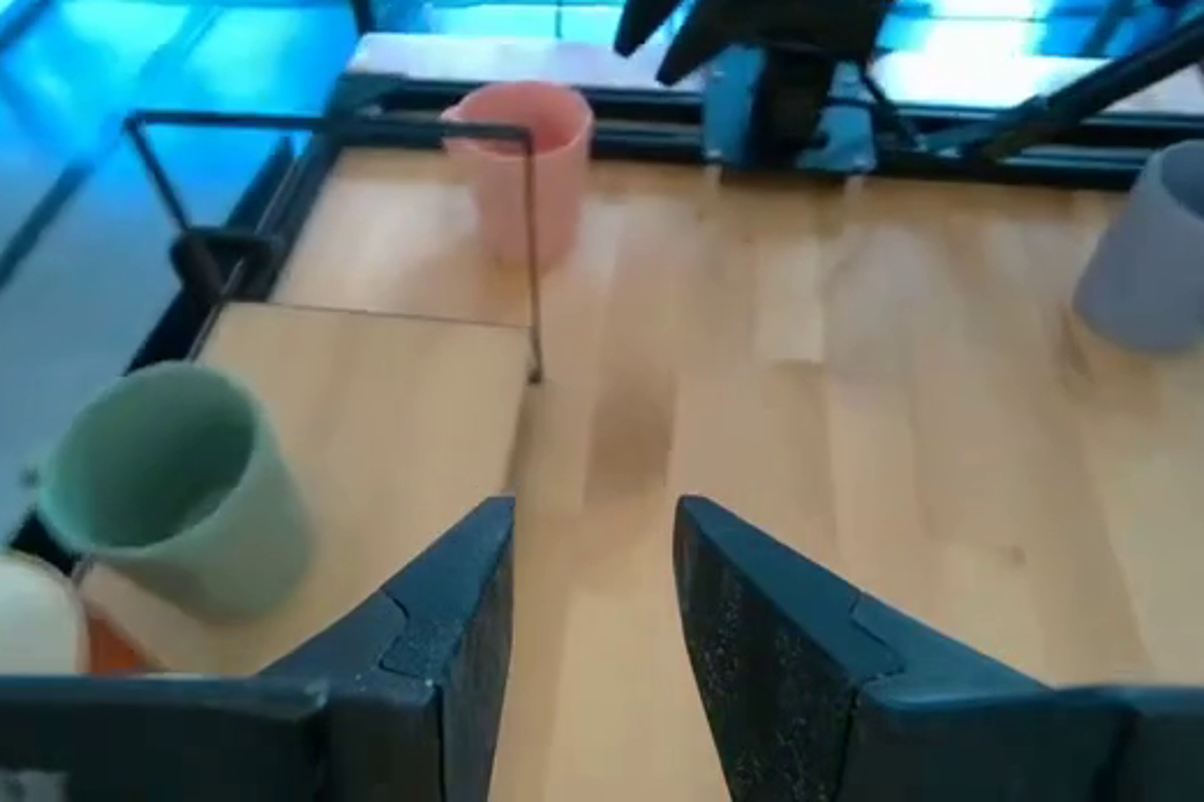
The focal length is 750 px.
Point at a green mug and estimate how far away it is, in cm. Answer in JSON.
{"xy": [169, 500], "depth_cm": 34.8}
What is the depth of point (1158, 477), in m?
0.414
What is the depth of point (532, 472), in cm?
43.7
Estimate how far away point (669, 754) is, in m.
0.344
